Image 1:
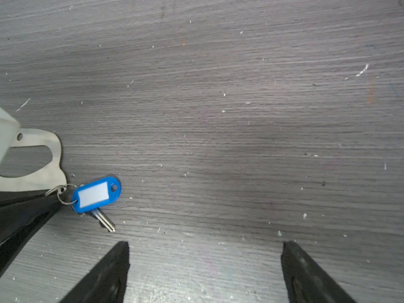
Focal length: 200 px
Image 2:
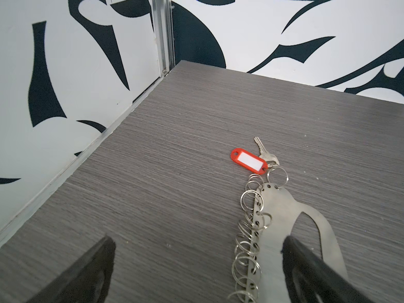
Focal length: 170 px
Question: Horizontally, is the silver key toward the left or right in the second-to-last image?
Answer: left

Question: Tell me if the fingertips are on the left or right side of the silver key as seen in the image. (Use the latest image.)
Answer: left

